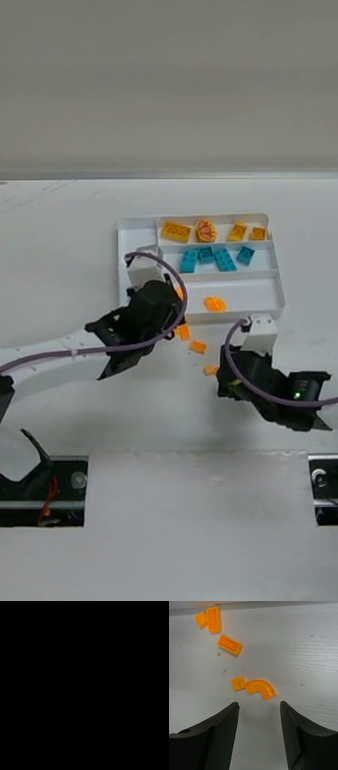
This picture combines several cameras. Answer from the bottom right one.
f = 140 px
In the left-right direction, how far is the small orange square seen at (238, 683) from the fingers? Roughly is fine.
left by 3 cm
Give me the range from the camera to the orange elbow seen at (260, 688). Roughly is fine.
18 cm
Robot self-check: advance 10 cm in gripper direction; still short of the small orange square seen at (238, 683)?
no
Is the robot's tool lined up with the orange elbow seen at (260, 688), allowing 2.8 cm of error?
yes
